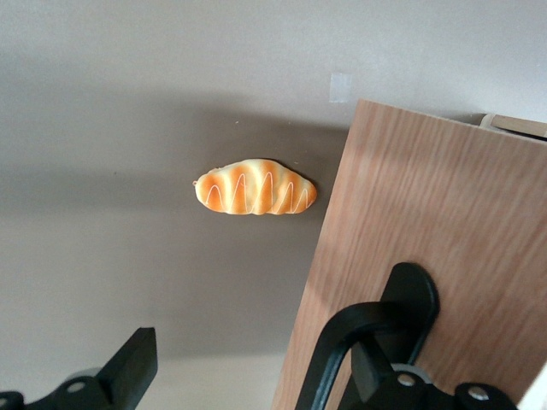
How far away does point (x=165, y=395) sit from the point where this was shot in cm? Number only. 48.2
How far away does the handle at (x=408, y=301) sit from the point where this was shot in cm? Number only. 13.6
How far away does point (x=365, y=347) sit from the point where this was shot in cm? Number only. 12.7
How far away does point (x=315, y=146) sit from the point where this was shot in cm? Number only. 38.0
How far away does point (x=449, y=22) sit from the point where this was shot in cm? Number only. 35.9
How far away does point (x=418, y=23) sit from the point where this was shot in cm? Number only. 35.1
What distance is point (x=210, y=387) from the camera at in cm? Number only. 49.6
